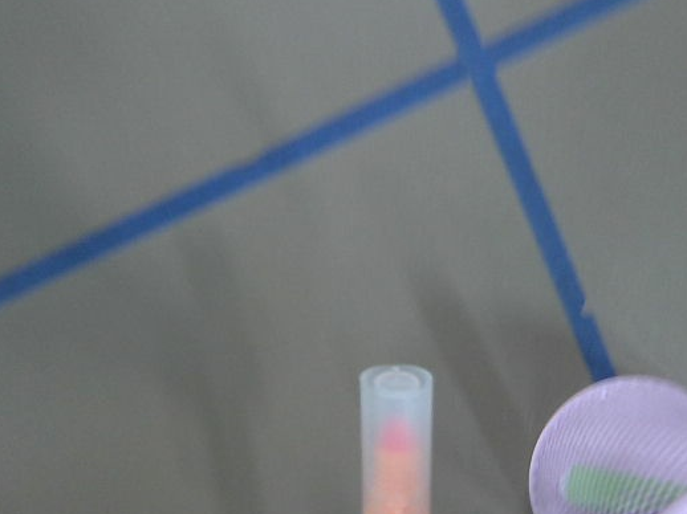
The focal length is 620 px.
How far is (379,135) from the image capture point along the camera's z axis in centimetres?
24.2

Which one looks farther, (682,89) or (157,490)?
(157,490)

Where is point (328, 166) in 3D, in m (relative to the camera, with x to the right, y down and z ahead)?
(-0.006, -0.036, 0.244)

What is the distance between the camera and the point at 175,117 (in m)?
0.244

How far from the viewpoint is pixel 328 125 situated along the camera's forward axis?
0.242m

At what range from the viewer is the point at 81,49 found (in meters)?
0.242

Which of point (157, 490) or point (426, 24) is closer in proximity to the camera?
point (426, 24)

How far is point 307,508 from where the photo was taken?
0.842 feet

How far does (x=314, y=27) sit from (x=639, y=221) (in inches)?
5.86

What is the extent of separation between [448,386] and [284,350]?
2.70 inches

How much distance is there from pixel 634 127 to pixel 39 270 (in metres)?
0.244

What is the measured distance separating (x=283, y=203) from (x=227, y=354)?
66mm

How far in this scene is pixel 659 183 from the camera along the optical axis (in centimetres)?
24.1

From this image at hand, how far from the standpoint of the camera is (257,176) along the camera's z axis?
245 millimetres

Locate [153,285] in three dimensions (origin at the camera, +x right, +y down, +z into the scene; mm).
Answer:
(-77, 12, 251)

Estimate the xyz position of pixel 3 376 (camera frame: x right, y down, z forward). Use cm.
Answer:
(-14.1, 5.0, 25.7)

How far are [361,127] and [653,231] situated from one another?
0.403ft

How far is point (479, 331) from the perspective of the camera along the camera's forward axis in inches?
9.77

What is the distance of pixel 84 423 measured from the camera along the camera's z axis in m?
0.257

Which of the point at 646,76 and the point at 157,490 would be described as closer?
the point at 646,76

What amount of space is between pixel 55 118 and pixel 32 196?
0.033 meters
